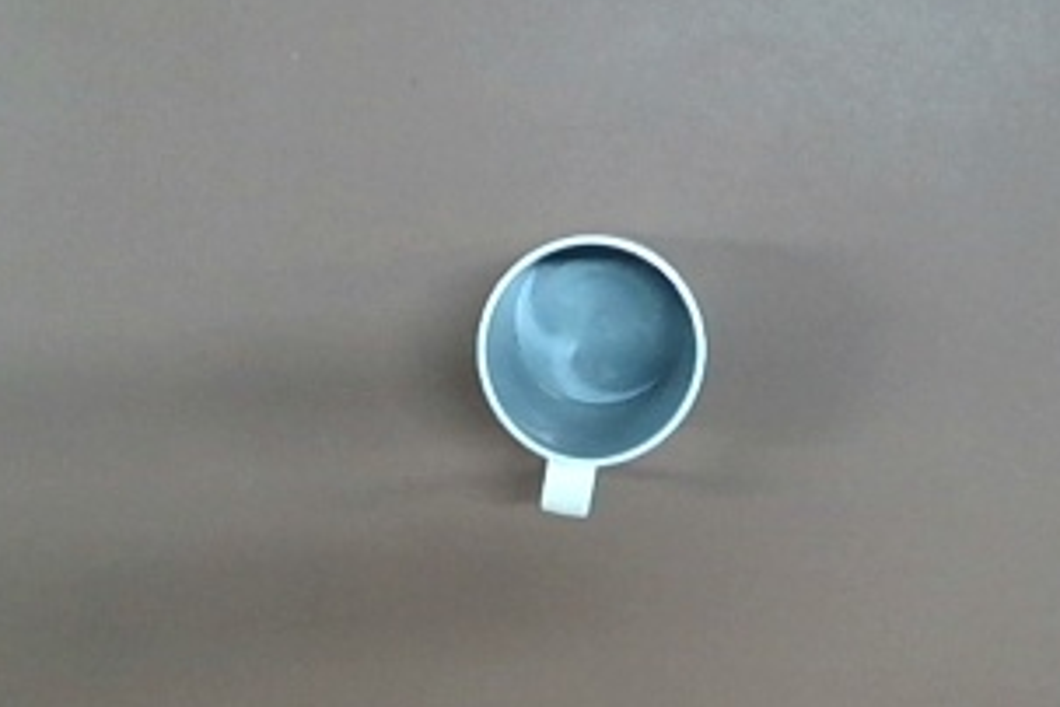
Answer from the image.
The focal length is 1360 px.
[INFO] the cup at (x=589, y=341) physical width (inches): 3.7
